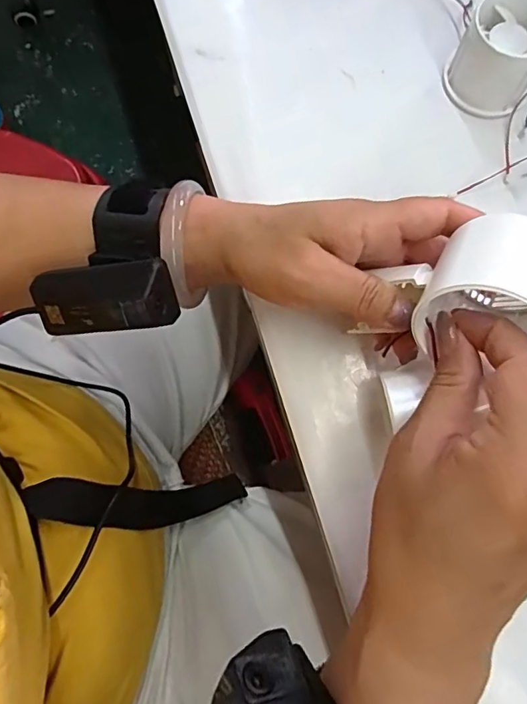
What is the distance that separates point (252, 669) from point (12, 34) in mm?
1464

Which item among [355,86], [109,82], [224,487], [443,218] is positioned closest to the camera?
[443,218]

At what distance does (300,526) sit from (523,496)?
0.296 m

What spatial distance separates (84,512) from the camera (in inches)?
12.11

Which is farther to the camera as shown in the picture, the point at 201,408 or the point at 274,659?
the point at 201,408

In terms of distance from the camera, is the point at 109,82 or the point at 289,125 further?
the point at 109,82

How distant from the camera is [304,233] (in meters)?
0.217

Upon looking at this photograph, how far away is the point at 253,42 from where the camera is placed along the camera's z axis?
1.024 feet

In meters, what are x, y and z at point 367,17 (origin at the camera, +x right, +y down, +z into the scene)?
(0.072, -0.230, 0.302)

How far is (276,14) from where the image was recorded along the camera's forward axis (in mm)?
311

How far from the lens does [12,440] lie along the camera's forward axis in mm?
334

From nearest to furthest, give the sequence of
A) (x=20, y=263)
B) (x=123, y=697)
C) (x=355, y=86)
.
(x=20, y=263)
(x=355, y=86)
(x=123, y=697)

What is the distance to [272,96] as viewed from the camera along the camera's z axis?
31.0 cm

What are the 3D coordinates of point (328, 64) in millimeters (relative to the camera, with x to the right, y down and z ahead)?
(44, -193, 301)

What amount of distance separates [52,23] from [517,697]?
1.494 m

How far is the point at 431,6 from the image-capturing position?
0.305 m

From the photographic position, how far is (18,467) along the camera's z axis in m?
0.329

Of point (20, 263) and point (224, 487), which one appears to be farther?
point (224, 487)

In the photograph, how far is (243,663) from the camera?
18.5 centimetres

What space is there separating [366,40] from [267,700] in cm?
35.5

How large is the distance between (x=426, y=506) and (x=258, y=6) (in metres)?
0.332

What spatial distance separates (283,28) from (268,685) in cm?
35.9

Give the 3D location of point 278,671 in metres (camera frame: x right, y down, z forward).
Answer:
(0.007, 0.109, 0.185)
